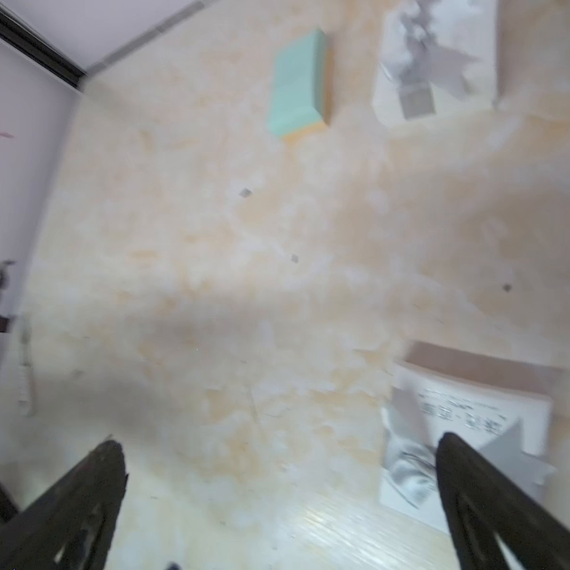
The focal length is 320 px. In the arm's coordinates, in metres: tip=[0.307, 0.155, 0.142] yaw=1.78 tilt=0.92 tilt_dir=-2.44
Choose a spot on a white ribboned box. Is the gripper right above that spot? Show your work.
White ribboned box: at (413, 111)
Where the gripper would land: (383, 422)
Gap right in the picture ≈ 0.038 m
Gap up in the picture ≈ 0.195 m
Picture right, in the arm's axes = (cos(yaw), sin(yaw)) = (cos(1.78), sin(1.78)) = (-0.208, 0.978)
Picture up, in the arm's axes = (-sin(yaw), cos(yaw)) = (-0.978, -0.208)
Move = gap right × picture right + gap up × picture up = 0.038 × (-0.208, 0.978) + 0.195 × (-0.978, -0.208) = (-0.199, -0.003) m
Target = tip + move = (0.307, 0.155) + (-0.199, -0.003) = (0.108, 0.152) m
Distance to move = √((-0.199)² + (-0.003)²) = 0.199 m
Lined up (within 0.02 m)? 0.199 ≥ 0.02, so no
